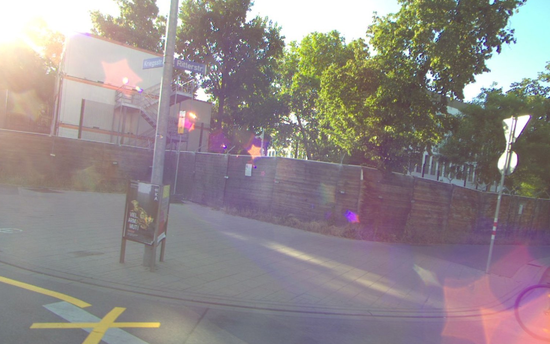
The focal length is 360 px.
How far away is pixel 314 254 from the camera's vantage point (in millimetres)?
7919

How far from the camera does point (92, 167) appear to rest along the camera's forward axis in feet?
55.3

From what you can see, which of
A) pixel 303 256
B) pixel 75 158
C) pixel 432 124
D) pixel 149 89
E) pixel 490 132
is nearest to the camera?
pixel 303 256

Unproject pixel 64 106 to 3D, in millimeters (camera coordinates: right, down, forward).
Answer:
(-12715, -3808, 22560)

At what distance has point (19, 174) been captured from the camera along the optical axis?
15.5 meters

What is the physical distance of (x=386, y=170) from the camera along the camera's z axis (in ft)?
38.1

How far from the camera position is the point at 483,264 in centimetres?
961

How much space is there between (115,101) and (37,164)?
8999mm

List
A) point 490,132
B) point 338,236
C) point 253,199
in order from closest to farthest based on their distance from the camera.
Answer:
1. point 338,236
2. point 253,199
3. point 490,132

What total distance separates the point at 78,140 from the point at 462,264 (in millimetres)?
18140

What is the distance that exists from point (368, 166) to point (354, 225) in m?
1.82

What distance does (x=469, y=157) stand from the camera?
63.5 ft

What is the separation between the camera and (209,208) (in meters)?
14.5

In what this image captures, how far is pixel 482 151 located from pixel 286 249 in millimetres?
14567

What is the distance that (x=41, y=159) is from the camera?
52.1 feet

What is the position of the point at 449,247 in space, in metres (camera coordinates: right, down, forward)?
(5.92, 2.49, 12.00)

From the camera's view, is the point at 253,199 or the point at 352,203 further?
the point at 253,199

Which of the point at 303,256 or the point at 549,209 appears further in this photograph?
the point at 549,209

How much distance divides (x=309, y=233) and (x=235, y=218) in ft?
8.89

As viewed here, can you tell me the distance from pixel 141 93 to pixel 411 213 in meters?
17.6

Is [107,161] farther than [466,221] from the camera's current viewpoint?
Yes

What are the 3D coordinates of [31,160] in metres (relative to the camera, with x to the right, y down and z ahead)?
(-10.34, -0.44, 15.74)

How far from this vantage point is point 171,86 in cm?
573
